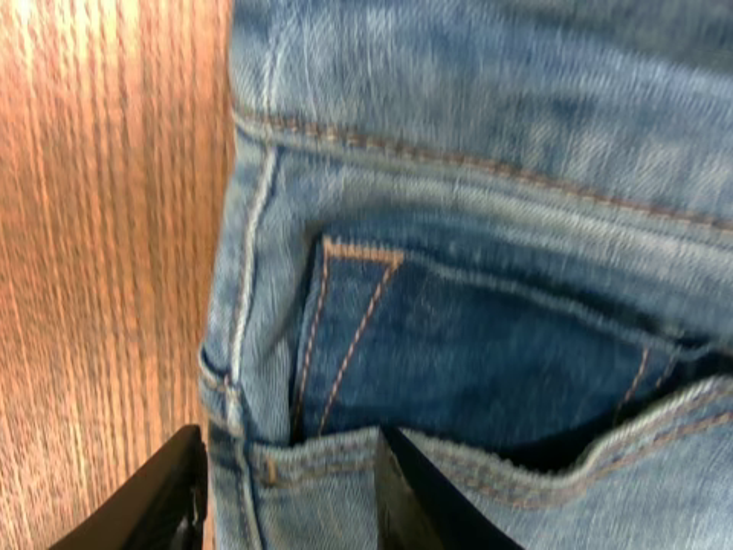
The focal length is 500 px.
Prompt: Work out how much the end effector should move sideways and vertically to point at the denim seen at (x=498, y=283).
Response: right 4.0 centimeters; up 3.0 centimeters

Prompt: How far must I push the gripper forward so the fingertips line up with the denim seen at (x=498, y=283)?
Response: about 1.4 centimeters

